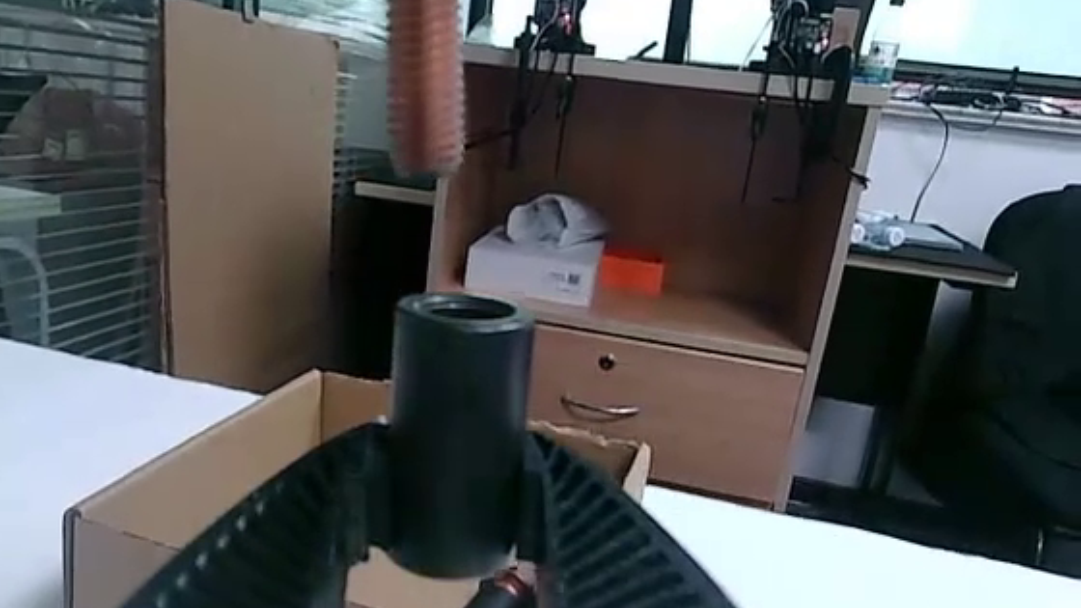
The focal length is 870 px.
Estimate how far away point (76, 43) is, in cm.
112.1
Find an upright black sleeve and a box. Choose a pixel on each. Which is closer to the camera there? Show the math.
Upright black sleeve: at (462, 431), depth ≈ 11.8 cm
Box: at (165, 502), depth ≈ 29.8 cm
Compare the depths: 11.8 < 29.8
Answer: upright black sleeve
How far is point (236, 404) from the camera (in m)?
0.482
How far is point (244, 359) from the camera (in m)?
1.408
